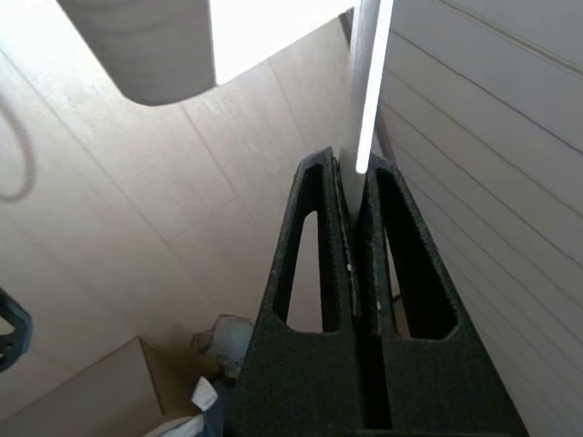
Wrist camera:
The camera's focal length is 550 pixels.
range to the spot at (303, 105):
1164 millimeters
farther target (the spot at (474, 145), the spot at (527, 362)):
The spot at (527, 362)
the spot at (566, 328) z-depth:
1034 millimeters
